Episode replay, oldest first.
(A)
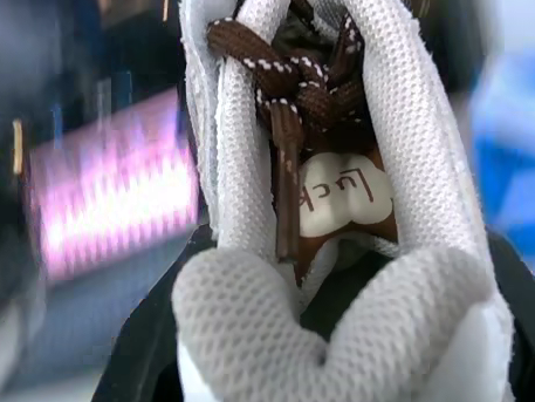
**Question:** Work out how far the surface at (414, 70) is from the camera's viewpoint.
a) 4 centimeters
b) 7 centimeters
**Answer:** b) 7 centimeters

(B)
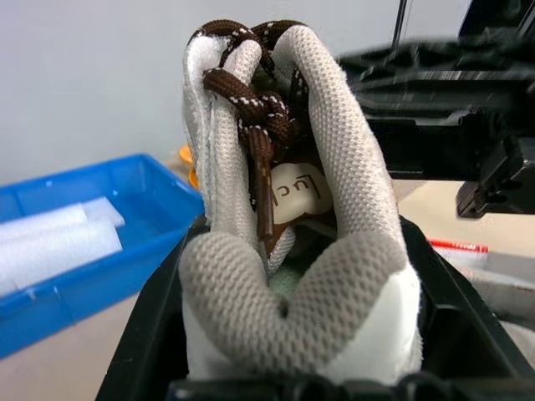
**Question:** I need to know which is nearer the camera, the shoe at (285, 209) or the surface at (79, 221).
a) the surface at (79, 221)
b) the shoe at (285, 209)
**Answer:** b) the shoe at (285, 209)

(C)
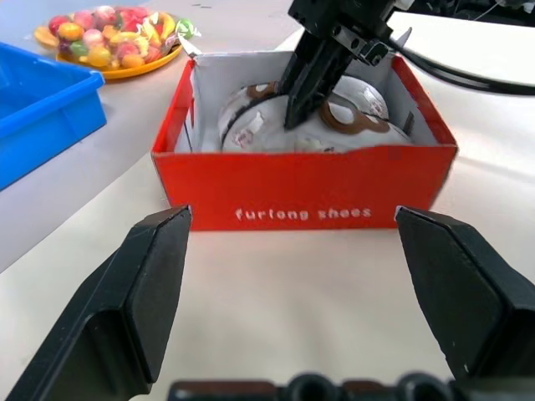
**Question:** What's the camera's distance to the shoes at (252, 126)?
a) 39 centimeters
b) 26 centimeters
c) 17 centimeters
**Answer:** b) 26 centimeters

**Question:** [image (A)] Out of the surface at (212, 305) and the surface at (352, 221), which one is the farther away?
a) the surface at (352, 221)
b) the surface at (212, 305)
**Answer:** a) the surface at (352, 221)

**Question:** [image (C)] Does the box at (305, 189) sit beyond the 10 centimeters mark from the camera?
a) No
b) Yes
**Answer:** b) Yes

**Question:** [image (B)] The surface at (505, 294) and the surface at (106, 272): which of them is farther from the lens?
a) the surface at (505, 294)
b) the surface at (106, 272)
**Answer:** b) the surface at (106, 272)

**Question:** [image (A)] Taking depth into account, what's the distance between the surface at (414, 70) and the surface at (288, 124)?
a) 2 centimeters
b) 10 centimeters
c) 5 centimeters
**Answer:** a) 2 centimeters

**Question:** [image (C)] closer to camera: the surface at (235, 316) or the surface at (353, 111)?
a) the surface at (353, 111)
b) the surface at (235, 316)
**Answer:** b) the surface at (235, 316)

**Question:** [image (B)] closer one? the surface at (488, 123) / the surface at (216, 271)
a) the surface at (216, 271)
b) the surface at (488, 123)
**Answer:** a) the surface at (216, 271)

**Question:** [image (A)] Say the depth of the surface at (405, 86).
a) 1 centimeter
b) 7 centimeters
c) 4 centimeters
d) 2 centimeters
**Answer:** b) 7 centimeters

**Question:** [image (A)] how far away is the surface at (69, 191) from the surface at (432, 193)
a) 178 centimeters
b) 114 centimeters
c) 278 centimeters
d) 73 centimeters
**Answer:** d) 73 centimeters

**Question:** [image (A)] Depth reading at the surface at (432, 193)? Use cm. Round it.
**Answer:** 6 centimeters

